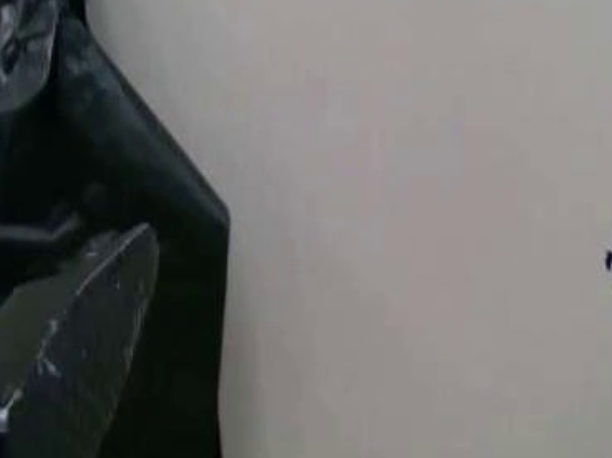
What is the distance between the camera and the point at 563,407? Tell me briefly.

Maybe 16.7 inches.

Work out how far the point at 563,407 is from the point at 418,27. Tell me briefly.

approx 10.0 inches

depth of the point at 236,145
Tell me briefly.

Roughly 16.0 inches.

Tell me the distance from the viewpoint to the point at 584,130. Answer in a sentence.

It's 15.7 inches away.

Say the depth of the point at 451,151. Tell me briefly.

Close to 15.9 inches.

